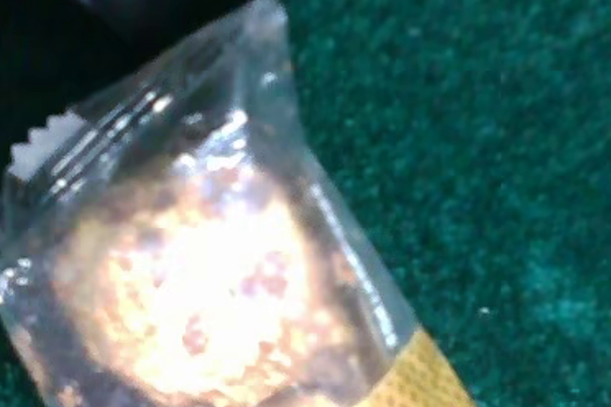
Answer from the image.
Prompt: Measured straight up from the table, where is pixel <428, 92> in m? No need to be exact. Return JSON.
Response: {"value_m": 0.00}

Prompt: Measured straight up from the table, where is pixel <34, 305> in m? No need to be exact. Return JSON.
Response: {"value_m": 0.03}

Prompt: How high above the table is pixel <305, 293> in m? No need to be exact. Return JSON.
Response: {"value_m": 0.03}

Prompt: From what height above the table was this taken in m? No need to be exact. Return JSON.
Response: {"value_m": 0.14}

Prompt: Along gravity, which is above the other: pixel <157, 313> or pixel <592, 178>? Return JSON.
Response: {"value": "pixel <157, 313>"}

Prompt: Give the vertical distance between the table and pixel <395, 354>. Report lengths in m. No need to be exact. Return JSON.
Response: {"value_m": 0.02}

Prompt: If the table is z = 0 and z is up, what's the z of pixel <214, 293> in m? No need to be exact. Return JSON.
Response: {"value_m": 0.03}

